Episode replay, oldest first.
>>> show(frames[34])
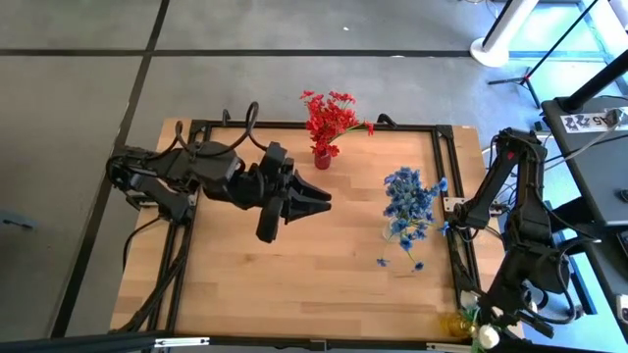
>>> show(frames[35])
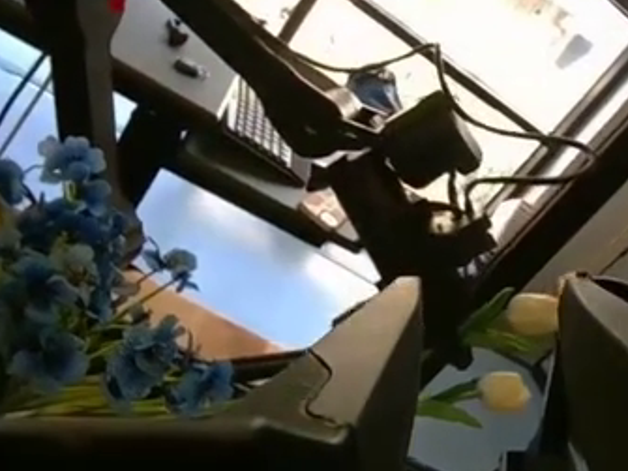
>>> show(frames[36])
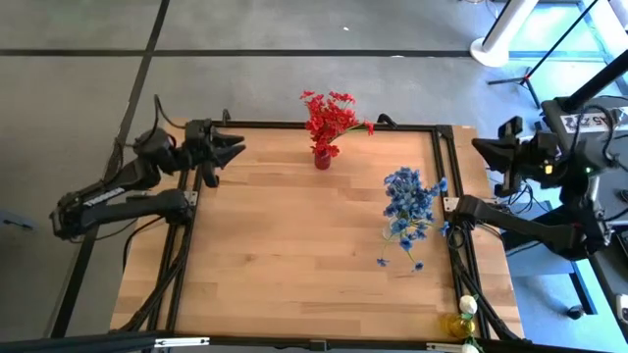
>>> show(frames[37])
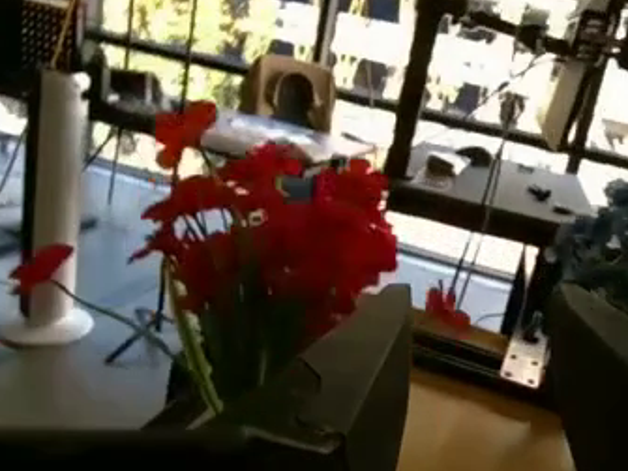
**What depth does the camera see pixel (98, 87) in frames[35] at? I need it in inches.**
About 23.4 inches from the camera.

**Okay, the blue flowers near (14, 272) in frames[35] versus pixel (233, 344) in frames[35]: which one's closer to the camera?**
The blue flowers near (14, 272) in frames[35] is closer.

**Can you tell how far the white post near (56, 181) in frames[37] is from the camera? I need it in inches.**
Estimated at 90.1 inches.

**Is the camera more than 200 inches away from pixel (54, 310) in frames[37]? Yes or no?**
no

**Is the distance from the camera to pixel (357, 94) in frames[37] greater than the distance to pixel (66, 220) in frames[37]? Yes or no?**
yes

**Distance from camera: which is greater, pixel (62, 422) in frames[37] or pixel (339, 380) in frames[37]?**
pixel (62, 422) in frames[37]

